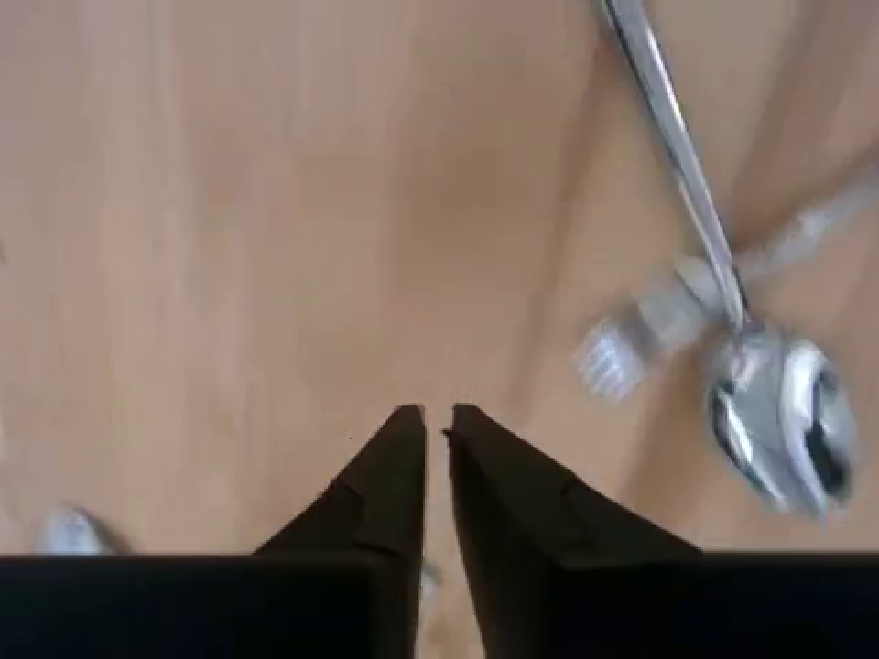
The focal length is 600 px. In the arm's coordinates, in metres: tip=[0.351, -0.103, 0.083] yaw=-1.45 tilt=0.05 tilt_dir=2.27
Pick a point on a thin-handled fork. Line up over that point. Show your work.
Thin-handled fork: at (663, 319)
Where the gripper would land: (430, 293)
Error right in the image ~ 0.074 m
Error up in the image ~ -0.007 m
Image right, in the arm's axes = (cos(yaw), sin(yaw)) = (cos(-1.45), sin(-1.45)) = (0.121, -0.993)
Image up, in the arm's axes = (-sin(yaw), cos(yaw)) = (0.993, 0.121)
Move = error right * image right + error up * image up = 0.074 * (0.121, -0.993) + (-0.007) * (0.993, 0.121) = (0.002, -0.074) m
Goal = tip + move = (0.351, -0.103) + (0.002, -0.074) = (0.353, -0.177) m
Length of the move = sqrt(0.002**2 + (-0.074)**2) = 0.074 m
Lined up already (within 0.02 m)? 0.074 >= 0.02, so no
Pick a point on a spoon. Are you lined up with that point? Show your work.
Spoon: at (777, 401)
Where the gripper would land: (430, 293)
Error right in the image ~ 0.108 m
Error up in the image ~ -0.029 m
Image right, in the arm's axes = (cos(yaw), sin(yaw)) = (cos(-1.45), sin(-1.45)) = (0.121, -0.993)
Image up, in the arm's axes = (-sin(yaw), cos(yaw)) = (0.993, 0.121)
Move = error right * image right + error up * image up = 0.108 * (0.121, -0.993) + (-0.029) * (0.993, 0.121) = (-0.016, -0.111) m
Goal = tip + move = (0.351, -0.103) + (-0.016, -0.111) = (0.335, -0.214) m
Length of the move = sqrt((-0.016)**2 + (-0.111)**2) = 0.112 m
Lined up (within 0.02 m)? 0.112 >= 0.02, so no
